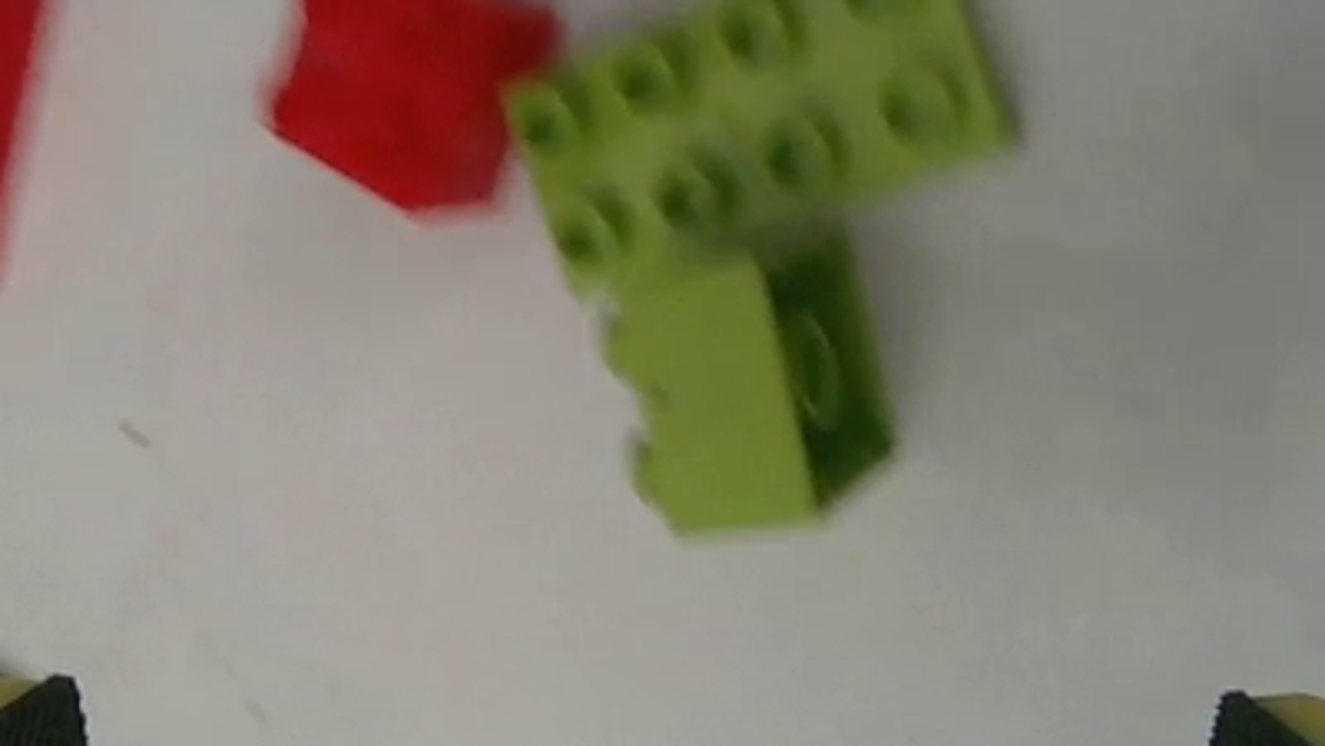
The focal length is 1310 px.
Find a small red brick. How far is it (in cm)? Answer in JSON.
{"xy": [405, 77], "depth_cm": 17.8}
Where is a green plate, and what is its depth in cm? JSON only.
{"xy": [770, 107], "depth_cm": 16.4}
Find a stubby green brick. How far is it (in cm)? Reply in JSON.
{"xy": [740, 386], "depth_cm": 14.8}
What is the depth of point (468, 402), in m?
0.204
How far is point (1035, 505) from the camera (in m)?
0.165
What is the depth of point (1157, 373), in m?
0.156
